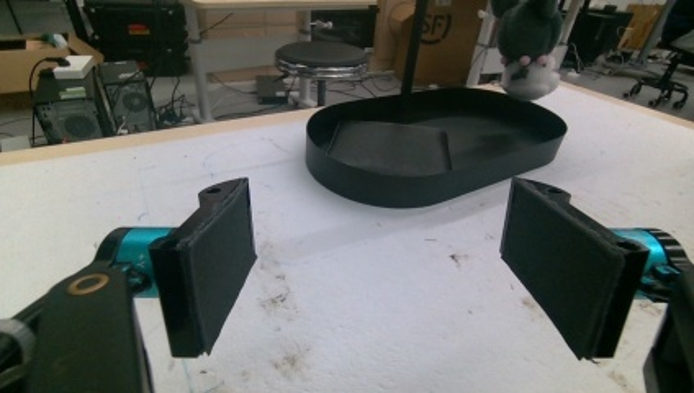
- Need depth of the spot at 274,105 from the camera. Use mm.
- It's 2166 millimetres away.
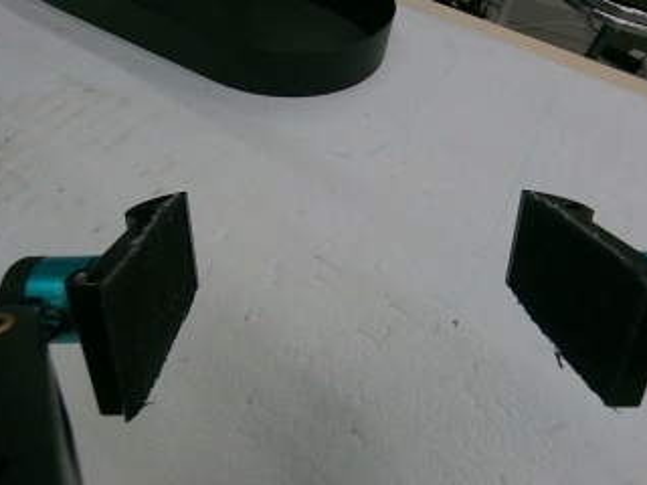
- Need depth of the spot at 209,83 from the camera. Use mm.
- It's 266 millimetres away.
